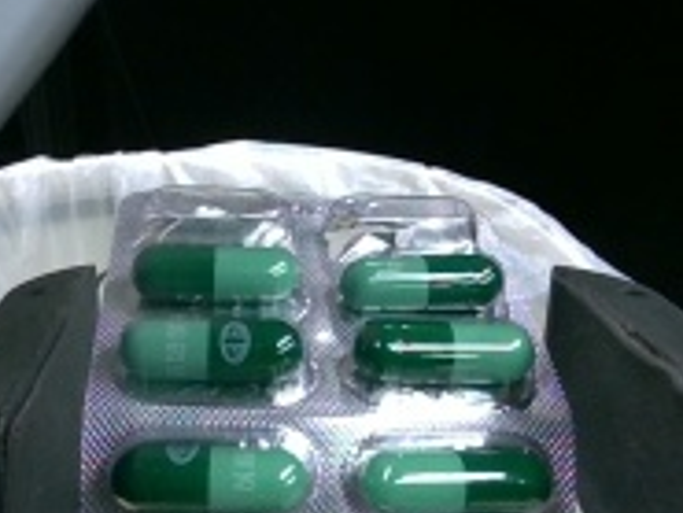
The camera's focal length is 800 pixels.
larger camera distance the white liner at pixel (35,238) or the spot at (308,42):
spot at (308,42)
range to the spot at (286,418) (mm):
92
the spot at (496,511) distance from lens (mm):
90
distance from camera to the spot at (419,308) (mm):
105
camera depth of the spot at (263,485) (mm):
86
deeper object, the spot at (1,433) vs the spot at (337,511):
spot at (337,511)
